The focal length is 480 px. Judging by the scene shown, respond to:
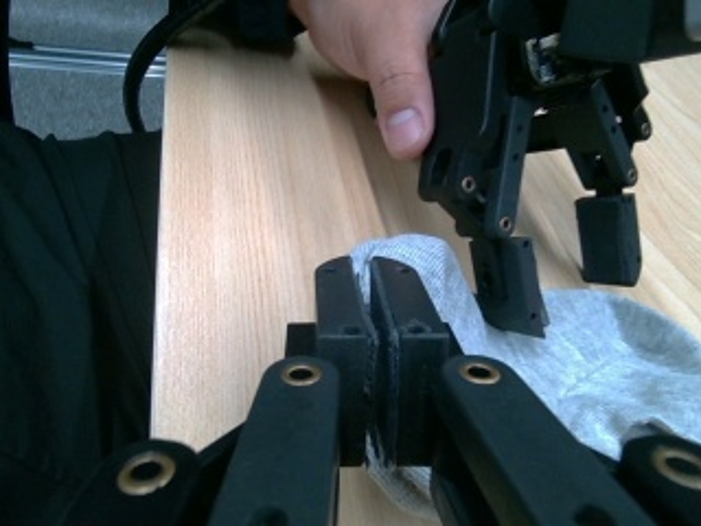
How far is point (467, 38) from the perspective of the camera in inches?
6.20

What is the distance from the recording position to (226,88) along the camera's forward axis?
9.74 inches

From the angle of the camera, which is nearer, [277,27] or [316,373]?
[316,373]

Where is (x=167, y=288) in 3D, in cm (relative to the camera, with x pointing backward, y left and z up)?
(-17.4, 6.8, -0.9)

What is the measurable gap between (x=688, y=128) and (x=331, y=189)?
0.27 meters

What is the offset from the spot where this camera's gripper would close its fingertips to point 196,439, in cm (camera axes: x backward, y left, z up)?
(-3.4, 5.1, -4.9)

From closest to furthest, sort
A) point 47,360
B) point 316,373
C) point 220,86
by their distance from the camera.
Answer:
point 316,373, point 47,360, point 220,86

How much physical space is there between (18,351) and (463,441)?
200mm

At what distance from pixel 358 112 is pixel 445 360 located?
20.9 centimetres

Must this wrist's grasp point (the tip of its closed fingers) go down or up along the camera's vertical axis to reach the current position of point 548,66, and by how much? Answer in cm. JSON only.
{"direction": "up", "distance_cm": 7.1}

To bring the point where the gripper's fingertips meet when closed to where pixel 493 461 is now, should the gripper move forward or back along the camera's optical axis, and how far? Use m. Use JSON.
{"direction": "back", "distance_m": 0.058}

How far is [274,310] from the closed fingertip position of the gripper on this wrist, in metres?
0.07

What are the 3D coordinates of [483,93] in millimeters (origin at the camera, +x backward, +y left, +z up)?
(-154, -42, 54)

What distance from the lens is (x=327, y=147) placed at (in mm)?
239

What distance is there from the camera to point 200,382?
6.17 inches

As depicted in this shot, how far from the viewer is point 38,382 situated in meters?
0.19

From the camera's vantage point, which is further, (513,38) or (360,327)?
(513,38)

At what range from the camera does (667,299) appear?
23.5cm

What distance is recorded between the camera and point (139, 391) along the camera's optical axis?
8.90 inches

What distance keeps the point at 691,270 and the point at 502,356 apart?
0.14m

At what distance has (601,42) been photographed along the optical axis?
139 millimetres

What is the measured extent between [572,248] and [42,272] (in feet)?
0.84

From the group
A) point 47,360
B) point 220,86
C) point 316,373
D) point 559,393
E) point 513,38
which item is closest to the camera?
point 316,373

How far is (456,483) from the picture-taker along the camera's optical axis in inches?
2.70

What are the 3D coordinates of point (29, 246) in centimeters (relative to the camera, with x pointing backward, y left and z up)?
(-21.9, 15.4, 0.8)

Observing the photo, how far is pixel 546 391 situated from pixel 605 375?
2.6 centimetres
